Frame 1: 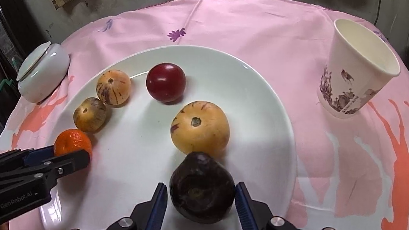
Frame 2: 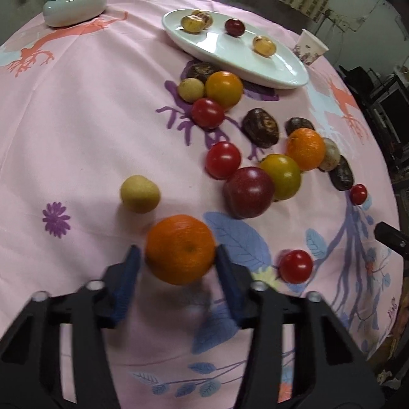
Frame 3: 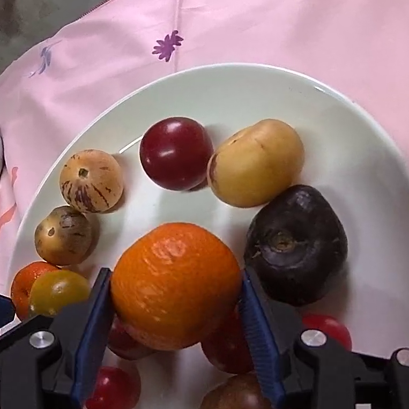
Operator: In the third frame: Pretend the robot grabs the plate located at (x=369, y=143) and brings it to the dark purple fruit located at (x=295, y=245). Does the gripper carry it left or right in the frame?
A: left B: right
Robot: A
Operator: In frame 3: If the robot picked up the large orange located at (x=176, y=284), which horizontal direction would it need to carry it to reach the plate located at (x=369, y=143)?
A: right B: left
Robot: A
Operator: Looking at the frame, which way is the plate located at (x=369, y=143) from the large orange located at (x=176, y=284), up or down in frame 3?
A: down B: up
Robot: B
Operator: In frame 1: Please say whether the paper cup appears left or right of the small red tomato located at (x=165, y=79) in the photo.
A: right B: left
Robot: A
